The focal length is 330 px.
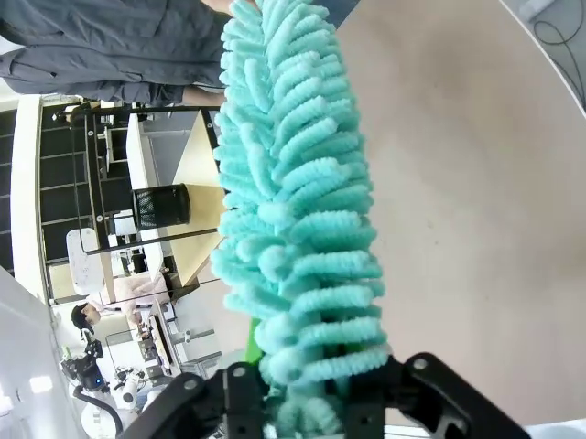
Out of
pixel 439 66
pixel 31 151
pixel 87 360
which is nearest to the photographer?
pixel 439 66

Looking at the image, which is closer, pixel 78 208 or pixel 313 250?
pixel 313 250

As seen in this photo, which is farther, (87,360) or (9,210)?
(9,210)

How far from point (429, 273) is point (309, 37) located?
0.345m

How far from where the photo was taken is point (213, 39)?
1.912 ft

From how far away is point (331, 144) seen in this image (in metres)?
0.105

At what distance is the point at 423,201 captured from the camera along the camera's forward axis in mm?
378

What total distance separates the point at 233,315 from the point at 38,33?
0.891 metres

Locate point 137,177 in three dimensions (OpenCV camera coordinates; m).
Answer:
(-1.029, -0.320, 1.999)

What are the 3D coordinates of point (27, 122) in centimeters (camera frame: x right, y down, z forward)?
(-520.8, -204.6, 471.7)

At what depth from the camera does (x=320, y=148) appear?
10.5 centimetres

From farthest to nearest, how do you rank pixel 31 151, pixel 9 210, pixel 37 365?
pixel 31 151
pixel 9 210
pixel 37 365

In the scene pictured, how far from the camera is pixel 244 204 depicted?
11.1cm

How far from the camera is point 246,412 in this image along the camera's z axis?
0.278 ft

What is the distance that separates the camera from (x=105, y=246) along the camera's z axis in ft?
1.112

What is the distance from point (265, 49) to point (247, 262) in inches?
3.20

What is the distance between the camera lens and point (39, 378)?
314.0 centimetres

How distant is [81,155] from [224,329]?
6.095m

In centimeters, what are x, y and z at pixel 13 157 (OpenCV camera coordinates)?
(-522.2, -127.9, 444.1)

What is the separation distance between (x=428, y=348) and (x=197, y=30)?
672 mm

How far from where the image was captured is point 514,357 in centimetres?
29.4

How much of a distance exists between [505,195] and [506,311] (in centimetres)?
12.7
